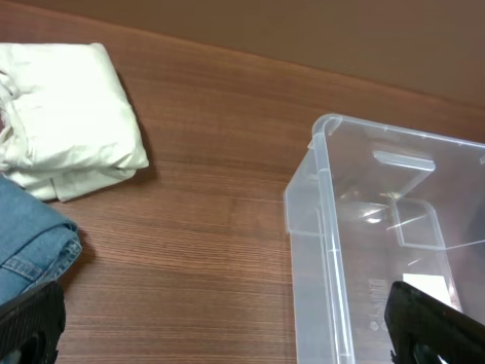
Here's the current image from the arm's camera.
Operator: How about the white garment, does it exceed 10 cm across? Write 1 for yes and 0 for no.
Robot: 1
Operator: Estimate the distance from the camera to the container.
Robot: 49.1 cm
